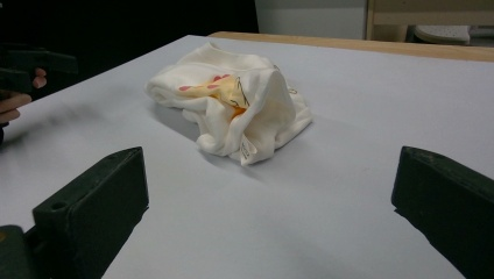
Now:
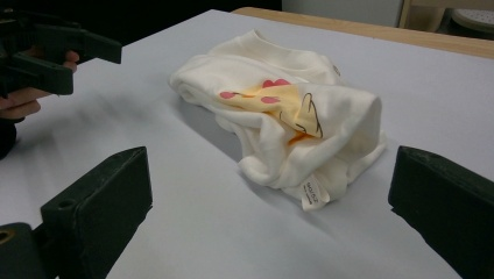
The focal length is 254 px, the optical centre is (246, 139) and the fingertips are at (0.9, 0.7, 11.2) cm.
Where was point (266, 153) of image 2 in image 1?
[211, 125]
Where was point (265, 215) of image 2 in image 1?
[216, 177]
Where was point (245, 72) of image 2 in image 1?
[200, 72]
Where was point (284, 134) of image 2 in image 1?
[225, 110]
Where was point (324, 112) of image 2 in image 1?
[247, 87]
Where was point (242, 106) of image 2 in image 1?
[195, 94]
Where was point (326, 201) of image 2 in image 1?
[255, 154]
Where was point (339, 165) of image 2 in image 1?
[269, 132]
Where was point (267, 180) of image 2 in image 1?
[214, 148]
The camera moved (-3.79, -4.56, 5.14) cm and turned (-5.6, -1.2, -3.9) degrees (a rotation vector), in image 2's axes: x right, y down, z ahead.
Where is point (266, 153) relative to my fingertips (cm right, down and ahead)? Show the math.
Same point in image 1: (211, 125)
Lens distortion: small
Corrected for the turn = (211, 125) rotated by (5.6, 1.2, 3.9) degrees = (218, 98)
Parallax in y = 98 − 153 = -55 px
Pixels from centre = 98 − 139 = -41 px
Depth = (focal length × move down − pixels from centre × move ahead) / parallax = (254 × (-4.56) − (-41) × 5.14) / (-55) = (-1158.24 − (-210.74)) / (-55) = -947.5 / (-55) = 17.2 cm
Right of the camera = (x − centre x) × depth / focal length = (266 − 246) × 17.2 / 254 = 1.4 cm
Down from the camera = (y − centre y) × depth / focal length = (153 − 139) × 17.2 / 254 = 0.9 cm
From the fingertips = (right, down, depth) − fingertips = (1.4, 0.9, 17.2) − (0.9, 0.7, 11.2) = (0.5, 0.2, 6.0) cm
Between the fingers? no
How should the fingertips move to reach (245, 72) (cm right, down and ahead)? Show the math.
Same point in image 1: (200, 72)
Lens distortion: small
Corrected for the turn = (200, 72) rotated by (5.6, 1.2, 3.9) degrees = (210, 42)
Parallax in x = 210 − 245 = -35 px
Pixels from centre = 210 − 246 = -36 px
Depth = (focal length × move right − pixels from centre × move ahead) / parallax = (254 × (-3.79) − (-36) × 5.14) / (-35) = (-962.66 − (-185.04)) / (-35) = -777.62 / (-35) = 22.2 cm
Right of the camera = (x − centre x) × depth / focal length = (245 − 246) × 22.2 / 254 = -0.1 cm
Down from the camera = (y − centre y) × depth / focal length = (72 − 139) × 22.2 / 254 = -5.9 cm
From the fingertips = (right, down, depth) − fingertips = (-0.1, -5.9, 22.2) − (0.9, 0.7, 11.2) = (-1.0, -6.6, 11.0) cm
Between the fingers? no
